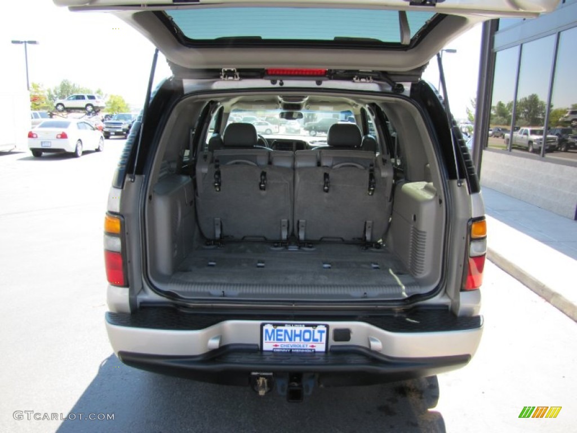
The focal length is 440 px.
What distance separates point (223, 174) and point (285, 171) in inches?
21.8

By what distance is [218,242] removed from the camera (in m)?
3.90

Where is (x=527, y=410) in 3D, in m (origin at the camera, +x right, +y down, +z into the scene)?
(1.51, 1.22, 2.77)

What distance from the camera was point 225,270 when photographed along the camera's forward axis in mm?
3053

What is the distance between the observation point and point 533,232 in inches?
251

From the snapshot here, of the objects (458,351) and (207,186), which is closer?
(458,351)

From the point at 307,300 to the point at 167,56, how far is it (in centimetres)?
156

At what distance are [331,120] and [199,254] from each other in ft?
10.8

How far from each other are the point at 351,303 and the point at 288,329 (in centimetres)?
43

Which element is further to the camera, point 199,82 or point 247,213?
point 247,213

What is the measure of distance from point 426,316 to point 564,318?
2.41 metres

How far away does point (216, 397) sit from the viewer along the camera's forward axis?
9.31 feet

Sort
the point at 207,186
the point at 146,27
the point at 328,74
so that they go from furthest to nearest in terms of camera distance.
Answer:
the point at 207,186 → the point at 328,74 → the point at 146,27

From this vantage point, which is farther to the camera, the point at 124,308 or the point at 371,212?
the point at 371,212

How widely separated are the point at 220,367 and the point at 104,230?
98cm

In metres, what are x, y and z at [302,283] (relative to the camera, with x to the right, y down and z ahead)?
(0.09, 0.43, 2.79)

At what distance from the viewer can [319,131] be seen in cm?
620

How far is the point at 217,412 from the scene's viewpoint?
268cm

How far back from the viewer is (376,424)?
259cm

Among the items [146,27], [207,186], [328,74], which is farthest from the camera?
[207,186]

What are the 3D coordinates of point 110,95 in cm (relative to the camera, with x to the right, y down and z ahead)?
(-2473, -1684, 6066)

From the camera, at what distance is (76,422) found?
8.46 ft

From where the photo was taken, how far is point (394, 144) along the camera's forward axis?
431 cm
